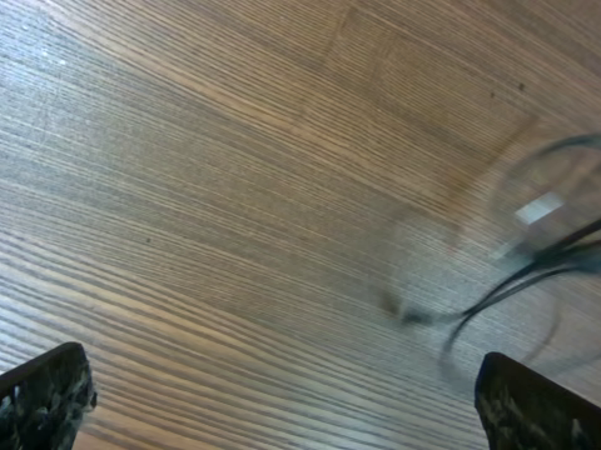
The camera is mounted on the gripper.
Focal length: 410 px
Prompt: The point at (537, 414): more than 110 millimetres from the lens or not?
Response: No

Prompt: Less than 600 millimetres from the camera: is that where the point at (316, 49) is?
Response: Yes

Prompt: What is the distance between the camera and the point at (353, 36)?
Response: 273 millimetres

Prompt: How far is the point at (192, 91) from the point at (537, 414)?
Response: 242 millimetres

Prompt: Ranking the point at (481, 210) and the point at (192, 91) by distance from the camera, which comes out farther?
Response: The point at (481, 210)

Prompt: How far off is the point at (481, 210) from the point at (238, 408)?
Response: 232 millimetres

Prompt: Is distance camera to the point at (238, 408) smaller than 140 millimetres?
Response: No

